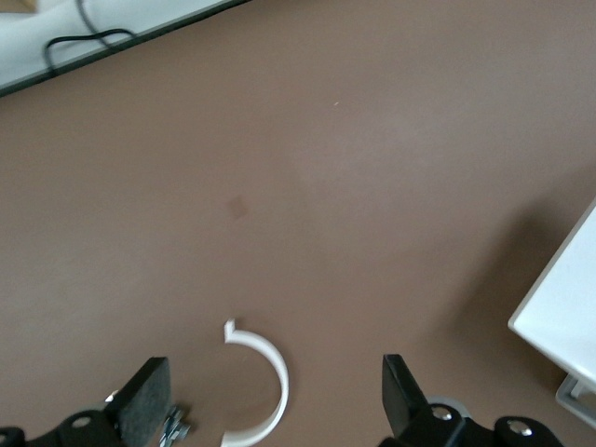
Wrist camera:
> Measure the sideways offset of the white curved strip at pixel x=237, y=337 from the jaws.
Left 3.2 inches
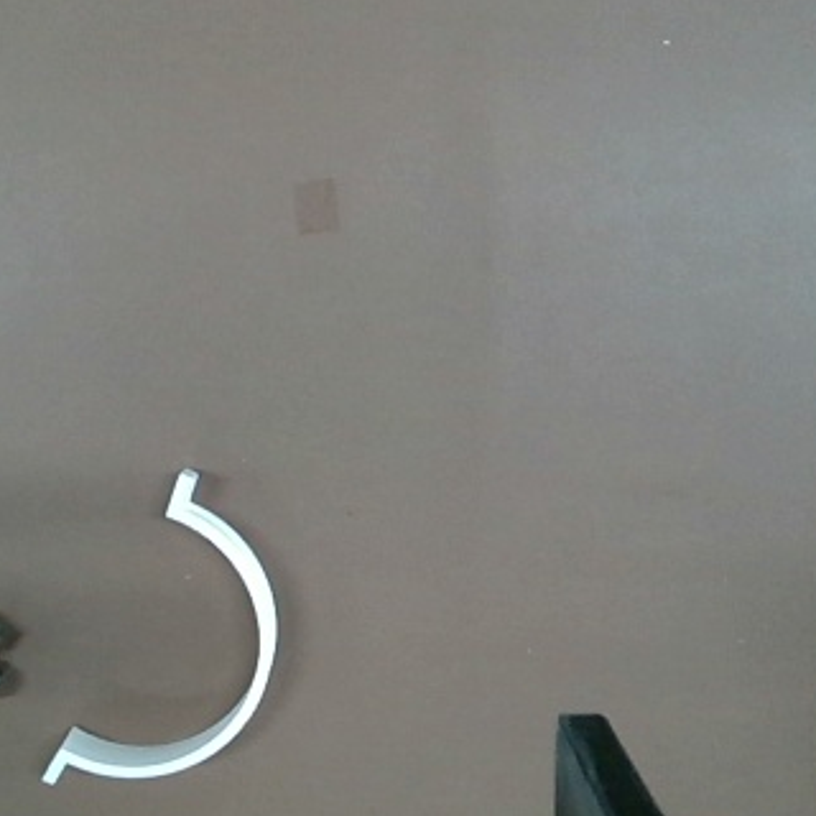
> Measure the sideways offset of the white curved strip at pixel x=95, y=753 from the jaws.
Left 5.0 inches
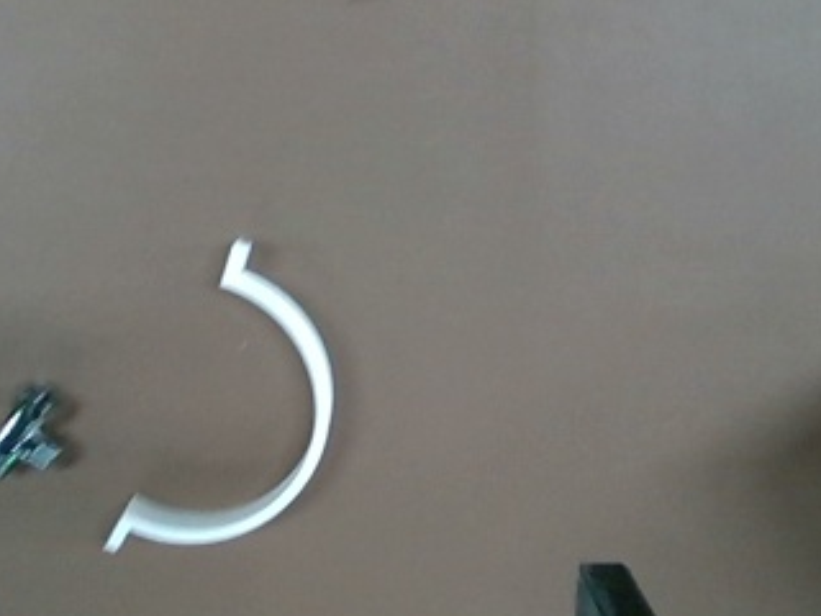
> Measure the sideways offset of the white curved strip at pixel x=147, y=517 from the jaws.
Left 4.3 inches
